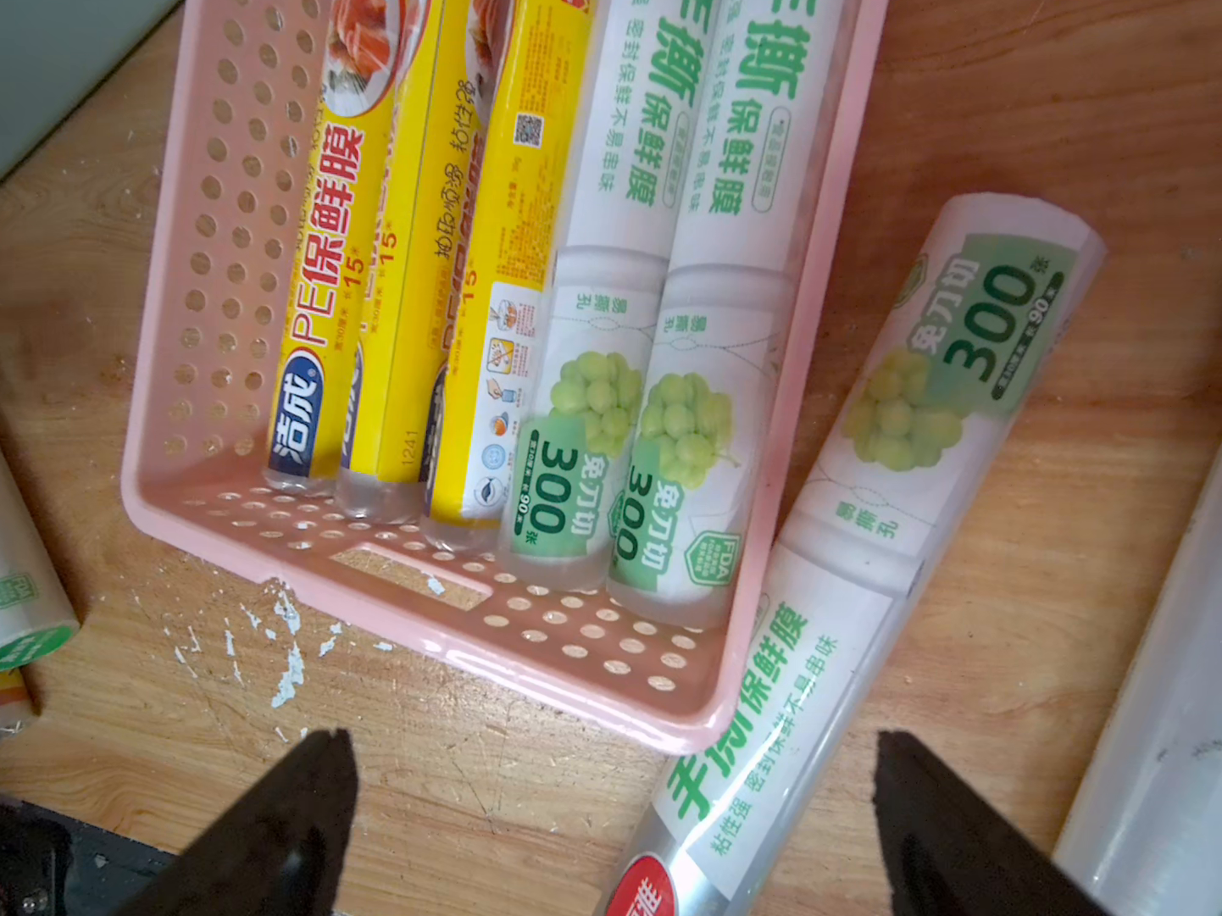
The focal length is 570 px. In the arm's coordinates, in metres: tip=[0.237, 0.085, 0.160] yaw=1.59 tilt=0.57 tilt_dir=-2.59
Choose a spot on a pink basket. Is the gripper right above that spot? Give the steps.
Pink basket: pixel (647, 679)
Spot straight below the gripper: (723, 607)
Error right in the picture ≈ -0.019 m
Error up in the picture ≈ -0.016 m
Picture right, in the arm's axes = (cos(yaw), sin(yaw)) = (cos(1.59), sin(1.59)) = (-0.019, 1.000)
Picture up, in the arm's axes = (-sin(yaw), cos(yaw)) = (-1.000, -0.019)
Move = error right × picture right + error up × picture up = -0.019 × (-0.019, 1.000) + (-0.016) × (-1.000, -0.019) = (0.016, -0.019) m
Target = tip + move = (0.237, 0.085) + (0.016, -0.019) = (0.253, 0.066) m
Length of the move = √(0.016² + (-0.019)²) = 0.025 m
Lined up (within 0.02 m)? 0.025 ≥ 0.02, so no
